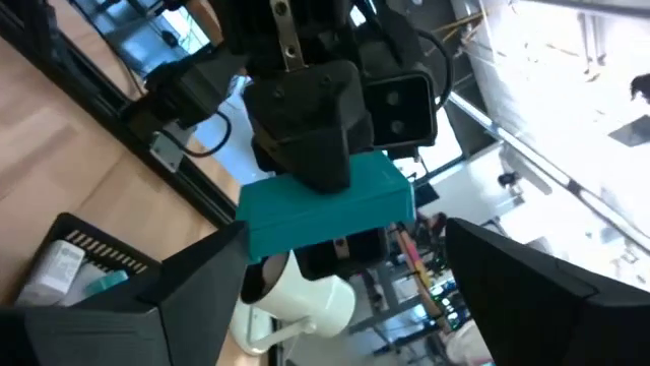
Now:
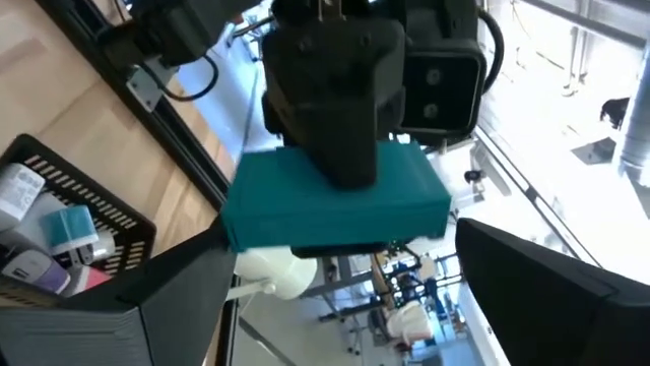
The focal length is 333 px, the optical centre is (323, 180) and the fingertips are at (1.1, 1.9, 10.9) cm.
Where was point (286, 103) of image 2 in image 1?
[273, 140]
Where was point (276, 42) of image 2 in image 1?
[255, 94]
